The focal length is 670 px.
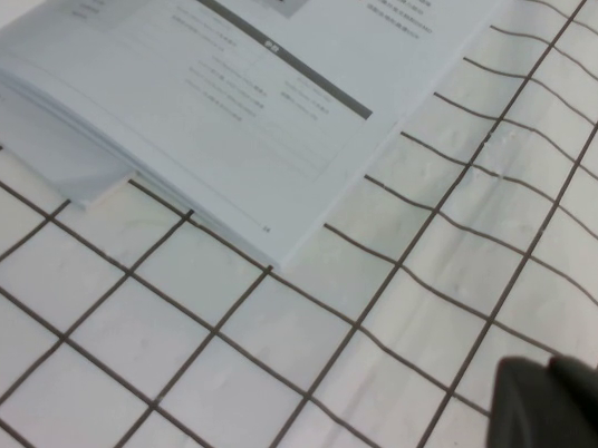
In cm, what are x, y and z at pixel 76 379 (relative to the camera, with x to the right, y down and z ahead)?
(-8.9, 6.2, 26.9)

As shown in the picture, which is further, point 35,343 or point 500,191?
point 500,191

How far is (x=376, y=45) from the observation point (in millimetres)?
397

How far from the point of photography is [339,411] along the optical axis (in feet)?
0.905

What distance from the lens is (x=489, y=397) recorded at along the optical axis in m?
0.288

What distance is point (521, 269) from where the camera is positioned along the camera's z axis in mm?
324

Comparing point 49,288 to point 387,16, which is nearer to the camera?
point 49,288

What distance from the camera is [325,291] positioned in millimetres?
306

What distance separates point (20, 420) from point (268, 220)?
13.6 cm

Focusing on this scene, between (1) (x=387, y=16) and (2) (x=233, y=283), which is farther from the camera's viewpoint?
(1) (x=387, y=16)

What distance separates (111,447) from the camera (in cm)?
25.7

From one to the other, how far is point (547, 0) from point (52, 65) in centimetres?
31.2

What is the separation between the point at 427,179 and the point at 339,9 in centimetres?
12.6

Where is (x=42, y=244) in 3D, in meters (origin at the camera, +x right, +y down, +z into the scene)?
(-0.114, 0.009, 0.299)

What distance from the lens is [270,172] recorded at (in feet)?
1.096

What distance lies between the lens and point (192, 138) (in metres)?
0.334

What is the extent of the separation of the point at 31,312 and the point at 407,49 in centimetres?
25.4

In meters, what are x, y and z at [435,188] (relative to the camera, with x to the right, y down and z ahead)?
(0.069, -0.018, 0.348)

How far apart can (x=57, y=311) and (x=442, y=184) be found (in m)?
0.196

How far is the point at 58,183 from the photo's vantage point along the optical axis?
1.034 feet
